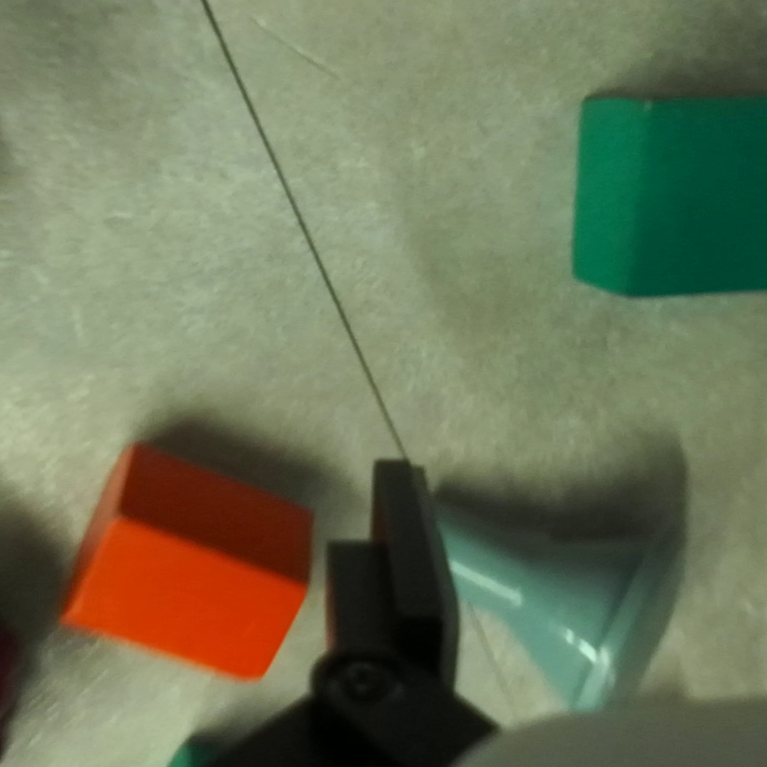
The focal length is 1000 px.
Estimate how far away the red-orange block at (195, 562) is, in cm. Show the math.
True span ≈ 3.7 cm
Edge pixels: (162, 652), (228, 477)
Span in the image = √((228 − 162)² + (652 − 477)²) = 187 px
Distance = focal length × true span ÷ span in the image = 1000 × 3.7 ÷ 187 = 19.8 cm
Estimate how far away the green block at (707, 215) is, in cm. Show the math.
True span ≈ 3.6 cm
Edge pixels: (706, 98), (709, 291)
Span in the image = √((709 − 706)² + (291 − 98)²) = 193 px
Distance = focal length × true span ÷ span in the image = 1000 × 3.6 ÷ 193 = 18.7 cm
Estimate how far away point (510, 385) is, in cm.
22.3
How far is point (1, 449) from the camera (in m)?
0.211
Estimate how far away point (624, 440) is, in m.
0.232
